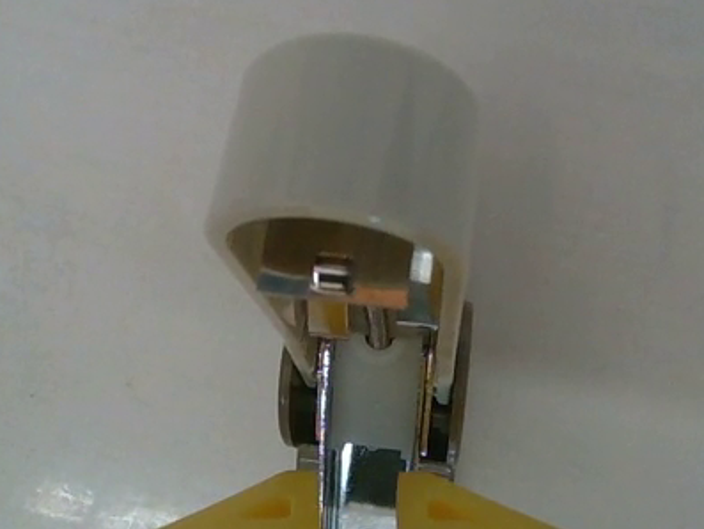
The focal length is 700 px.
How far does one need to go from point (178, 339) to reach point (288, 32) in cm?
5.9

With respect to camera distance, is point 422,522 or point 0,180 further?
point 0,180

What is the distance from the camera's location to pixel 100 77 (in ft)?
0.409

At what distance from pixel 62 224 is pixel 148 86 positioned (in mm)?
31

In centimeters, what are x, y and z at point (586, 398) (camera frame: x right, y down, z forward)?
(4.0, 2.3, 12.0)

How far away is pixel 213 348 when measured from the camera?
12.9 centimetres

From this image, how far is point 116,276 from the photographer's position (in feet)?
0.427

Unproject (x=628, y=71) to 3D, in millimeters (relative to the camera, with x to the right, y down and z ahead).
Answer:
(44, -31, 111)

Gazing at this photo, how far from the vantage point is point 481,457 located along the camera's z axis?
0.409 feet

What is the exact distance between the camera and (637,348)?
118mm

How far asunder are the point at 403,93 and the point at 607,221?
71mm

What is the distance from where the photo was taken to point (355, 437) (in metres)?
0.097

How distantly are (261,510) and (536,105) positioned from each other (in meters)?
0.076

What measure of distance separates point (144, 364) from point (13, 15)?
0.068 metres

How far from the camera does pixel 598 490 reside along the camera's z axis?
0.401 feet

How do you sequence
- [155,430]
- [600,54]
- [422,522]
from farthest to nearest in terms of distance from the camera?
[155,430] → [600,54] → [422,522]

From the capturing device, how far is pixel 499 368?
12.2 centimetres

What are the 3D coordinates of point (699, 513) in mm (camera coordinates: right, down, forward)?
(60, 43, 120)

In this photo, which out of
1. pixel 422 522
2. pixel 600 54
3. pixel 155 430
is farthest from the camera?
pixel 155 430

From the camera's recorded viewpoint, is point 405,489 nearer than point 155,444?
Yes

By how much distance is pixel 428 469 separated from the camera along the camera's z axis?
100mm

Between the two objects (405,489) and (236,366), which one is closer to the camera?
(405,489)

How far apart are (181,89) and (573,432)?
0.091m
